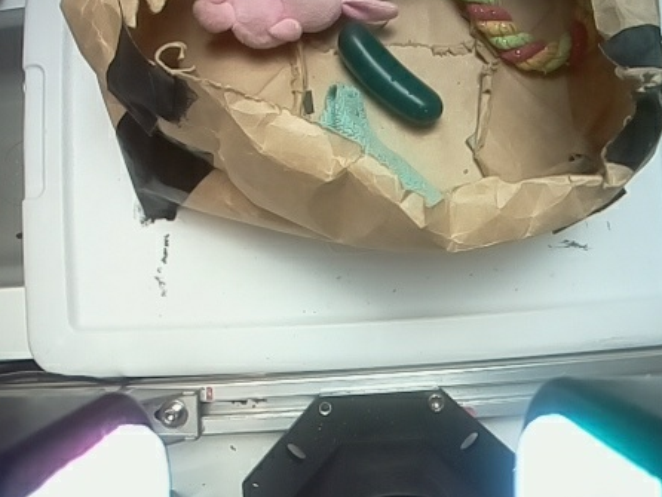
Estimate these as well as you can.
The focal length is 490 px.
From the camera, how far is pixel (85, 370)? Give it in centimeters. 28.2 centimeters
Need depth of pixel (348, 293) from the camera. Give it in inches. 11.2 inches
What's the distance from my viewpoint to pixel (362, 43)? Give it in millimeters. 272 millimeters
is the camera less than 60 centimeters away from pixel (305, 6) yes
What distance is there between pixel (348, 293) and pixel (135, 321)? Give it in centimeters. 12.5 centimeters
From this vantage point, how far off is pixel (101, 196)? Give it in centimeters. 28.6 centimeters
